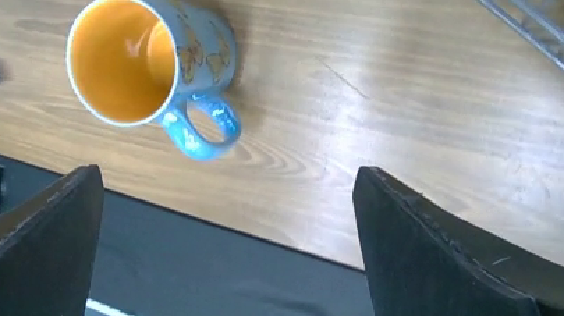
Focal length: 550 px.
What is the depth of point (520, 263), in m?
0.085
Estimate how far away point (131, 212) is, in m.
0.499
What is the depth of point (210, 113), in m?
0.426
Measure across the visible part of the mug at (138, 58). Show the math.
True size ≈ 12.1 cm
Edge pixels: (70, 30), (220, 92)
Apparent size = √((220 - 70)² + (92 - 30)²) = 162 px
